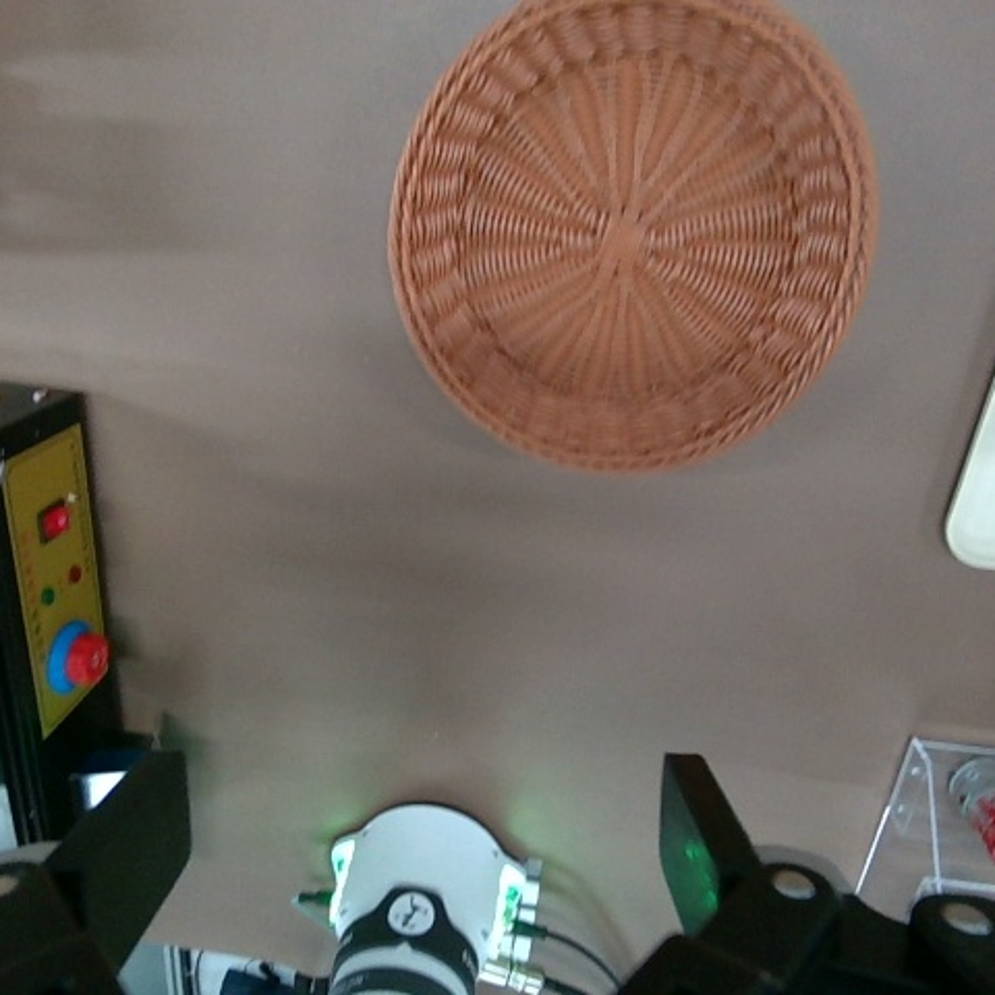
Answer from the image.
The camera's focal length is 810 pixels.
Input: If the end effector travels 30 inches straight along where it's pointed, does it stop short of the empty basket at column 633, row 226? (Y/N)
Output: N
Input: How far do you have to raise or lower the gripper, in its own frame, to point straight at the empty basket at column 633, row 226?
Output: up: 6.8 inches
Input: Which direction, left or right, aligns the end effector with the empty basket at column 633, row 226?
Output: right
